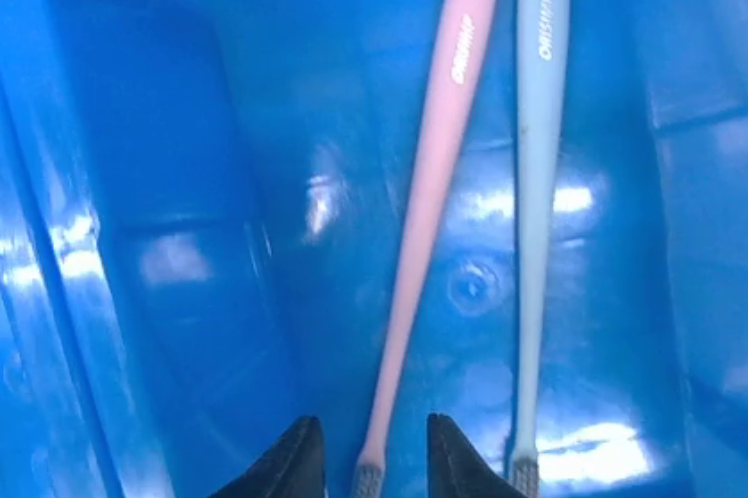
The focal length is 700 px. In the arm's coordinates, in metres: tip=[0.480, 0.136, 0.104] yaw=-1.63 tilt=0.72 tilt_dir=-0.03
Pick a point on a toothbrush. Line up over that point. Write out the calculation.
Toothbrush: at (470, 0)
Going straight down, the gripper lands at: (391, 364)
Gap right in the picture: about 0.026 m
Gap up in the picture: about 0.108 m
Picture right, in the arm's axes = (cos(yaw), sin(yaw)) = (cos(-1.63), sin(-1.63)) = (-0.059, -0.998)
Picture up, in the arm's axes = (-sin(yaw), cos(yaw)) = (0.998, -0.059)
Move = gap right * picture right + gap up * picture up = 0.026 * (-0.059, -0.998) + 0.108 * (0.998, -0.059) = (0.106, -0.032) m
Goal = tip + move = (0.480, 0.136) + (0.106, -0.032) = (0.586, 0.104) m
Distance to move = sqrt(0.106^2 + (-0.032)^2) = 0.111 m
Already lined up (within 0.02 m)? 0.111 >= 0.02, so no
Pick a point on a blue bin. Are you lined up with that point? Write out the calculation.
Blue bin: at (120, 129)
Going straight down, the gripper lands at: (391, 364)
Gap right in the picture: about -0.046 m
Gap up in the picture: about 0.062 m
Picture right, in the arm's axes = (cos(yaw), sin(yaw)) = (cos(-1.63), sin(-1.63)) = (-0.059, -0.998)
Picture up, in the arm's axes = (-sin(yaw), cos(yaw)) = (0.998, -0.059)
Move = gap right * picture right + gap up * picture up = -0.046 * (-0.059, -0.998) + 0.062 * (0.998, -0.059) = (0.065, 0.042) m
Goal = tip + move = (0.480, 0.136) + (0.065, 0.042) = (0.545, 0.178) m
Distance to move = sqrt(0.065^2 + 0.042^2) = 0.077 m
Lined up (within 0.02 m)? 0.077 >= 0.02, so no
